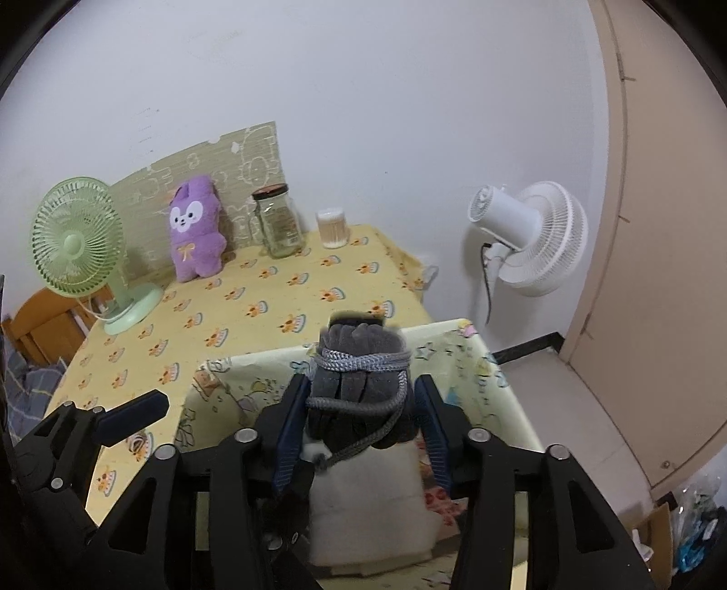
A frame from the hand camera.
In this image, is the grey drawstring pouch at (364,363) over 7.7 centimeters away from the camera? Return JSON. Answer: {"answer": true}
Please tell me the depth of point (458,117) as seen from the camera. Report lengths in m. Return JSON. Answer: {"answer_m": 0.529}
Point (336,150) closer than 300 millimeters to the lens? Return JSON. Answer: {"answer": false}
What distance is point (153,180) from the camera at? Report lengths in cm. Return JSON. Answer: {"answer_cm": 47.3}
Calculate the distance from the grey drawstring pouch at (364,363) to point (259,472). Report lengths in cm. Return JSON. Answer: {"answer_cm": 5.5}
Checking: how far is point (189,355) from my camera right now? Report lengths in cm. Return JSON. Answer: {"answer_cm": 33.8}
